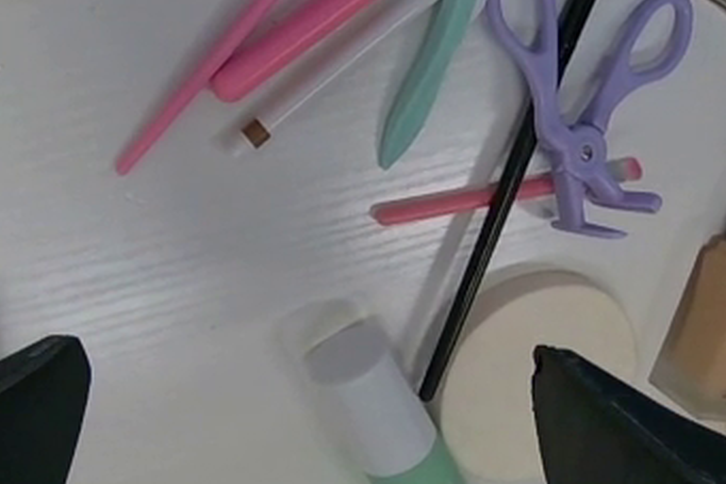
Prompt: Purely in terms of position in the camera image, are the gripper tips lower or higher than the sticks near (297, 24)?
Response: The gripper tips are lower in the camera image.

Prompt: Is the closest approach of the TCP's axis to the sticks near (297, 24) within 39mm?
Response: Yes

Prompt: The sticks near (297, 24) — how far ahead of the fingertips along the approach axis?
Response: The sticks near (297, 24) is 127mm ahead.

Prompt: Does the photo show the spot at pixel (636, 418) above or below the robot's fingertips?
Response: In the photo, the spot at pixel (636, 418) is below the robot's fingertips.

